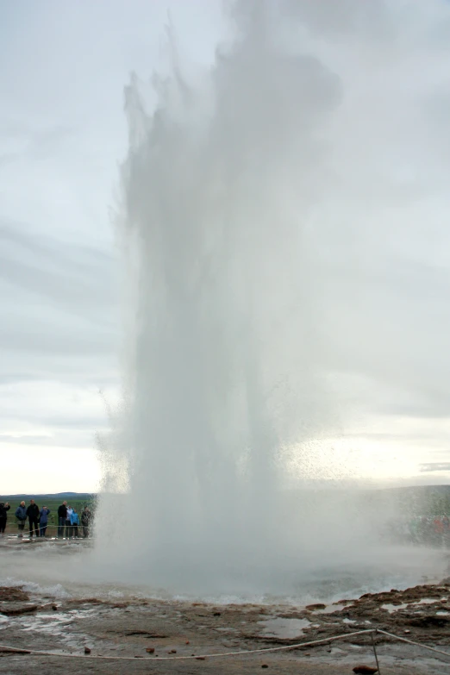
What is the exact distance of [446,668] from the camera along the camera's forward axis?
704cm

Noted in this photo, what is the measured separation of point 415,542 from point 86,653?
55.9 feet

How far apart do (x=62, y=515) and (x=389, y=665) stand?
2166 centimetres

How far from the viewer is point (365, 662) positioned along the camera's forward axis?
23.9ft

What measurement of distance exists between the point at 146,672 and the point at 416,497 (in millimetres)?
56037

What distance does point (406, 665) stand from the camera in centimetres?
714

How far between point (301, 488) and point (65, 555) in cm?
736

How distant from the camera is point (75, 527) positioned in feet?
83.9

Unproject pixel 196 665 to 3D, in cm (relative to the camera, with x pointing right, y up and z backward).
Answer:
(-34, -385, -725)

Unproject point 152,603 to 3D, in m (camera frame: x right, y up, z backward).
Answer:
(-1.31, -4.78, -11.05)

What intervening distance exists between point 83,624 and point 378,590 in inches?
232

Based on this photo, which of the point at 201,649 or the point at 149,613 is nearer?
the point at 201,649

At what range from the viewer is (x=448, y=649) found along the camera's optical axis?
787 centimetres

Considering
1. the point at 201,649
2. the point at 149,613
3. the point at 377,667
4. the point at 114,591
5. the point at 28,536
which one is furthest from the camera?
the point at 28,536

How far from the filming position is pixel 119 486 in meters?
18.5

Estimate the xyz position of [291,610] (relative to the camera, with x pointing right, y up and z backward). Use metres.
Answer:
(1.13, -4.62, -10.42)

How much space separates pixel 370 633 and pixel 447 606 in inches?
96.6

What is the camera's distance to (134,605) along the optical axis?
10.9 m

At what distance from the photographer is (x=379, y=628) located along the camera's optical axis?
8.95 m

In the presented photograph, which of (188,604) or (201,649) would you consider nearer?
(201,649)

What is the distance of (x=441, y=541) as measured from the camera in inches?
912

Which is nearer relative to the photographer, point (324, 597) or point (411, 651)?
point (411, 651)

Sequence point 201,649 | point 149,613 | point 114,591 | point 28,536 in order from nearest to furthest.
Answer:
point 201,649 → point 149,613 → point 114,591 → point 28,536
